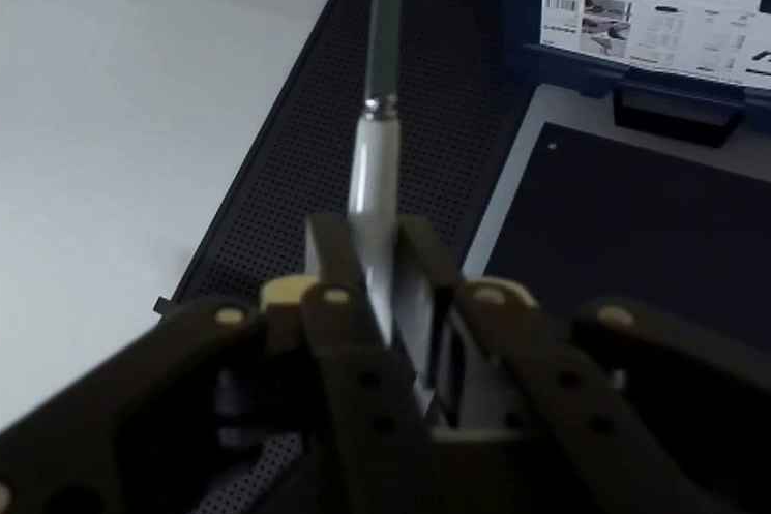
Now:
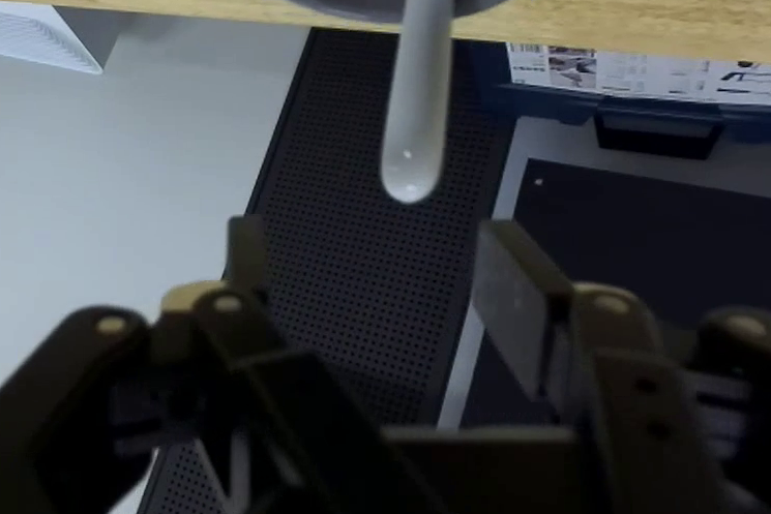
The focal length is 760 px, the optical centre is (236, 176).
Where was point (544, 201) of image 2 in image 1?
[554, 166]
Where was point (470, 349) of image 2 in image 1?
hidden
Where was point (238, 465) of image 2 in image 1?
on the gripper
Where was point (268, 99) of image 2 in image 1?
[287, 43]
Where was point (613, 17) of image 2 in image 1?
out of view
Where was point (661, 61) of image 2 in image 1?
[696, 31]
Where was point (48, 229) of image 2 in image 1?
[47, 145]
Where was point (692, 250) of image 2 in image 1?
[696, 229]
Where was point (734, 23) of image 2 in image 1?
out of view
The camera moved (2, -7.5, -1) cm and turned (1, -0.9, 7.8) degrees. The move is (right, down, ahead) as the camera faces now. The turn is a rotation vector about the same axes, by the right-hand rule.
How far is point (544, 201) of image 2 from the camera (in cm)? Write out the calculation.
Match in image 1: (554, 166)
Lens distortion: small
Corrected for the turn = (554, 166) rotated by (-1, 0.9, -7.8) degrees = (564, 135)
Disparity in y = 135 − 201 = -66 px
Pixels from centre = 135 − 176 = -41 px
Depth = (focal length × move down − pixels from centre × move ahead) ÷ disparity = (760 × (-7.5) − (-41) × (-1)) ÷ (-66) = (-5700 − 41) ÷ (-66) = -5741 ÷ (-66) = 87.0 cm
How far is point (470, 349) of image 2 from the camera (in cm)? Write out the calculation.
Match in image 1: hidden, so can't triangulate
Depth by eye ≈ 89.6 cm
